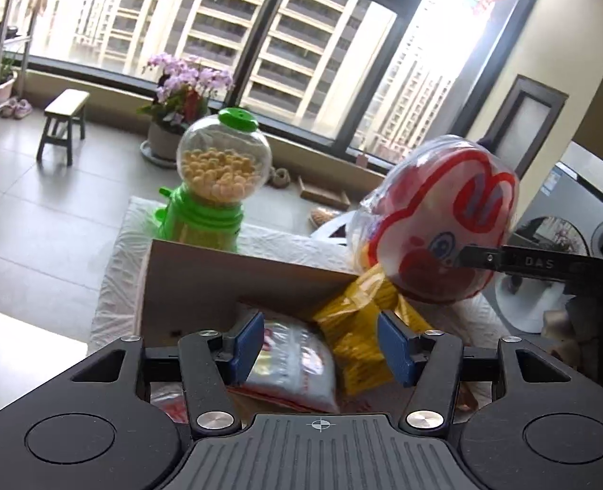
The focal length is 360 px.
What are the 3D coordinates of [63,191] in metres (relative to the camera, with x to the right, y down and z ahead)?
(-0.909, -0.193, 1.123)

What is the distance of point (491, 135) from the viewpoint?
5.893 ft

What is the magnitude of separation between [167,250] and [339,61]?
1894 mm

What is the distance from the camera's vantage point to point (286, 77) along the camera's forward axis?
184.0 centimetres

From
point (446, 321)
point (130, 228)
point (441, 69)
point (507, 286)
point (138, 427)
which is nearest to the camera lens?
point (138, 427)

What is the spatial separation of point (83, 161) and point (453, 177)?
1.496 meters

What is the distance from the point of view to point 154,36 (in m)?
1.597

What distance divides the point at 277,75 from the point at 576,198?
1.640 m

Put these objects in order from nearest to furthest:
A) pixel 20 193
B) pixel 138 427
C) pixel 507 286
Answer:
1. pixel 138 427
2. pixel 20 193
3. pixel 507 286

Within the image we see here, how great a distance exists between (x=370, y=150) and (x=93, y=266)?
69.00 inches

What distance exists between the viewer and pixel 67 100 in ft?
3.967

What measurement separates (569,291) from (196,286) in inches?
10.71

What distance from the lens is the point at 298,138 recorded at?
197.0cm

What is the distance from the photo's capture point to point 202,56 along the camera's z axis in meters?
1.709

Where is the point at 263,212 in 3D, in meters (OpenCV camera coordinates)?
(-0.176, -0.149, 1.636)

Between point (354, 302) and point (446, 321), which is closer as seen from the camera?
point (354, 302)

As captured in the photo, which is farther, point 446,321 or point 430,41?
point 430,41

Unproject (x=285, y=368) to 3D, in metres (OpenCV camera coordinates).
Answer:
(-0.011, 0.084, 0.232)

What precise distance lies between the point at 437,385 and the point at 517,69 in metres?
2.251

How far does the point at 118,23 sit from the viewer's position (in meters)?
1.503

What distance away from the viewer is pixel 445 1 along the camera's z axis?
1.573 metres

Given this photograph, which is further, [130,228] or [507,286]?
[507,286]

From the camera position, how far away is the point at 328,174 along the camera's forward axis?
204.0cm
